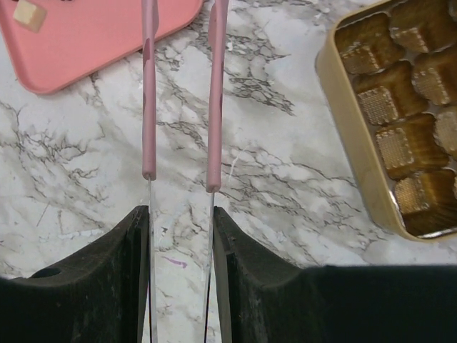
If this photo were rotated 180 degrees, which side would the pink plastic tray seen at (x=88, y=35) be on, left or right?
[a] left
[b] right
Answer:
b
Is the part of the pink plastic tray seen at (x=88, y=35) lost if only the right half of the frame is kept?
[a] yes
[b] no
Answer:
a
